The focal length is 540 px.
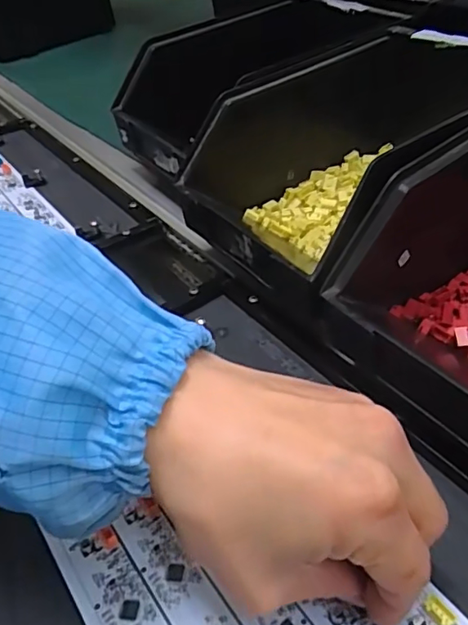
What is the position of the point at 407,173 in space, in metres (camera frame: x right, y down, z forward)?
(0.087, -0.070, 0.260)

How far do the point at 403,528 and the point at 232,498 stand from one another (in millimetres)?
53

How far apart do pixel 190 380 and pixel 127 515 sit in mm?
110

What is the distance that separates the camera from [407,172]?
0.854 feet

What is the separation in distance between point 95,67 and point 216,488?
871 millimetres

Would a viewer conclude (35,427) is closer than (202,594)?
Yes

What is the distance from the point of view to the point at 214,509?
0.568 feet

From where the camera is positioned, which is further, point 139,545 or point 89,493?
point 139,545

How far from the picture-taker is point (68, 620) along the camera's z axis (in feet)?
0.782

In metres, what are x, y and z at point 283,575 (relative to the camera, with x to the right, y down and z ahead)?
(0.016, 0.084, 0.179)

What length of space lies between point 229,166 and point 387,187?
180 millimetres

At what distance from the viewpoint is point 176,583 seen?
24.2 cm

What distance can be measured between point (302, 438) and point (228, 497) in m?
0.029

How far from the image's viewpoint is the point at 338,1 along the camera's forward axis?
0.482m

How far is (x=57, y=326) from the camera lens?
17.7cm

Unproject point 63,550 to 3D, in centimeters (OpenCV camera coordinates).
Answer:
(-7.7, 10.8, 25.8)

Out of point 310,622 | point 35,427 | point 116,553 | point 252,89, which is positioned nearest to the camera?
point 35,427

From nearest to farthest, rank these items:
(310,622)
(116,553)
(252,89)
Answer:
1. (310,622)
2. (116,553)
3. (252,89)

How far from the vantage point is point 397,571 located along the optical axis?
0.564 feet

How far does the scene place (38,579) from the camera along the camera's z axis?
0.252 m

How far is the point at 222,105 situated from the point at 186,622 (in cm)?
30.2

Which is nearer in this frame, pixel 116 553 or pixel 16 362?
pixel 16 362

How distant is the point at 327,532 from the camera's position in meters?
0.163
